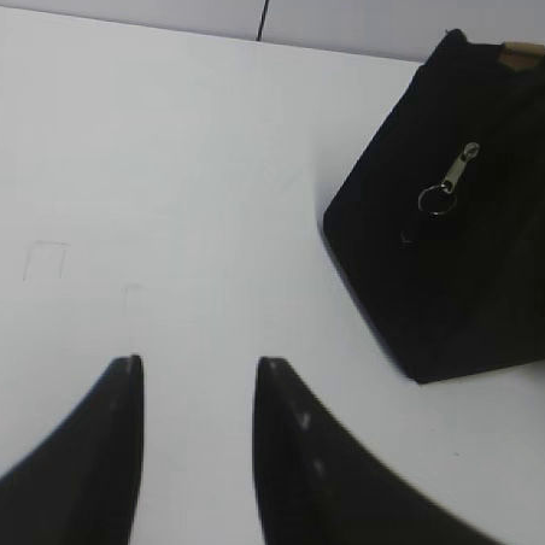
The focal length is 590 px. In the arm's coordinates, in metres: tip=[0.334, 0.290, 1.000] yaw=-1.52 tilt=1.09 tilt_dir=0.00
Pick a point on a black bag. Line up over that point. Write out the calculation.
Black bag: pixel (476, 236)
Where the gripper would land: below the image
Error right in the image ≈ 0.178 m
Error up in the image ≈ 0.180 m
Image right, in the arm's axes = (cos(yaw), sin(yaw)) = (cos(-1.52), sin(-1.52)) = (0.051, -0.999)
Image up, in the arm's axes = (-sin(yaw), cos(yaw)) = (0.999, 0.051)
Move = error right × image right + error up × image up = 0.178 × (0.051, -0.999) + 0.180 × (0.999, 0.051) = (0.189, -0.169) m
Target = tip + move = (0.334, 0.290) + (0.189, -0.169) = (0.523, 0.121) m
Distance to move = √(0.189² + (-0.169)²) = 0.254 m
Lined up before the move (within 0.02 m)? 0.254 ≥ 0.02, so no
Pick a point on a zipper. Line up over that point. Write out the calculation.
Zipper: pixel (463, 166)
Where the gripper would land: below the image
Error right in the image ≈ 0.170 m
Error up in the image ≈ 0.215 m
Image right, in the arm's axes = (cos(yaw), sin(yaw)) = (cos(-1.52), sin(-1.52)) = (0.051, -0.999)
Image up, in the arm's axes = (-sin(yaw), cos(yaw)) = (0.999, 0.051)
Move = error right × image right + error up × image up = 0.170 × (0.051, -0.999) + 0.215 × (0.999, 0.051) = (0.223, -0.159) m
Target = tip + move = (0.334, 0.290) + (0.223, -0.159) = (0.557, 0.131) m
Distance to move = √(0.223² + (-0.159)²) = 0.274 m
Lined up before the move (within 0.02 m)? 0.274 ≥ 0.02, so no
